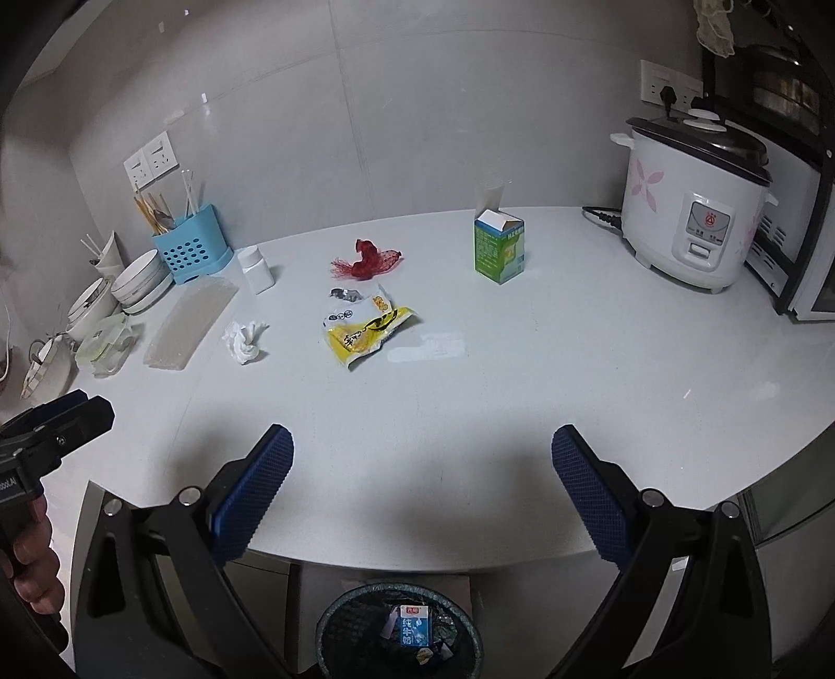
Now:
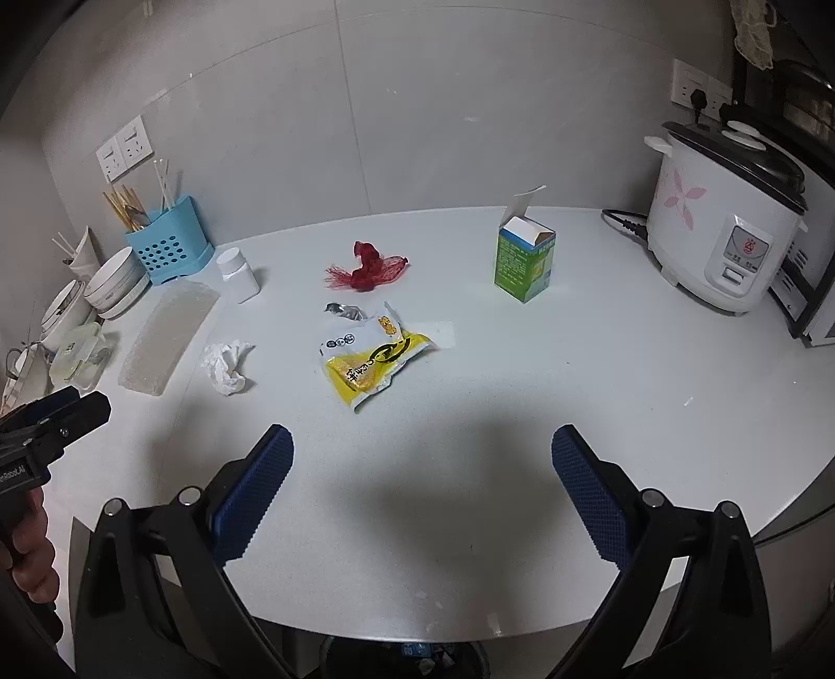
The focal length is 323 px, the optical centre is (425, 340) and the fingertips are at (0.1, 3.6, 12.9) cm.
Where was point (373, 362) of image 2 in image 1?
[366, 329]
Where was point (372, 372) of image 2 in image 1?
[366, 337]
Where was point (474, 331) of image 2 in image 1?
[455, 308]
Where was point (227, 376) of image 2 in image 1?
[244, 345]
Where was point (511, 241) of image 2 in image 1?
[484, 230]
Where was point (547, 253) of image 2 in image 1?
[517, 239]
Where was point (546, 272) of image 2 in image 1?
[518, 257]
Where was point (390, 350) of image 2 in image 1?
[381, 320]
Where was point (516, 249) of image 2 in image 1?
[488, 236]
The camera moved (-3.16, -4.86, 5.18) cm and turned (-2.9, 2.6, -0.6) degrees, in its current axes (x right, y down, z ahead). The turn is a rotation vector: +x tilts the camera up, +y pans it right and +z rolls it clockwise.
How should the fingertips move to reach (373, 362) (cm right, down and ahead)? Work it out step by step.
Same point in image 1: (366, 329)
Lens distortion: small
Corrected for the turn = (366, 329) rotated by (2.9, -2.6, 0.6) degrees = (351, 312)
Disparity in y = 312 - 362 = -50 px
Pixels from centre = 312 - 340 = -28 px
Depth = (focal length * move down - pixels from centre * move ahead) / disparity = (323 * (-4.86) - (-28) * 5.18) / (-50) = (-1569.78 - (-145.04)) / (-50) = -1424.74 / (-50) = 28.5 cm
Right of the camera = (x - centre x) * depth / focal length = (373 - 425) * 28.5 / 323 = -4.6 cm
Down from the camera = (y - centre y) * depth / focal length = (362 - 340) * 28.5 / 323 = 1.9 cm
Offset = (right, down, depth) - fingertips = (-4.6, 1.9, 28.5) - (0.1, 3.6, 12.9) = (-4.7, -1.7, 15.6) cm
Between the fingers? no
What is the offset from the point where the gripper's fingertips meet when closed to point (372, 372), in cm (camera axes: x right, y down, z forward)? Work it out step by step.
Same point in image 1: (366, 337)
Lens distortion: small
Corrected for the turn = (366, 337) rotated by (2.9, -2.6, 0.6) degrees = (351, 320)
Disparity in y = 320 - 372 = -52 px
Pixels from centre = 320 - 340 = -20 px
Depth = (focal length * move down - pixels from centre * move ahead) / disparity = (323 * (-4.86) - (-20) * 5.18) / (-52) = (-1569.78 - (-103.6)) / (-52) = -1466.18 / (-52) = 28.2 cm
Right of the camera = (x - centre x) * depth / focal length = (372 - 425) * 28.2 / 323 = -4.6 cm
Down from the camera = (y - centre y) * depth / focal length = (372 - 340) * 28.2 / 323 = 2.8 cm
Offset = (right, down, depth) - fingertips = (-4.6, 2.8, 28.2) - (0.1, 3.6, 12.9) = (-4.7, -0.8, 15.3) cm
Between the fingers? no
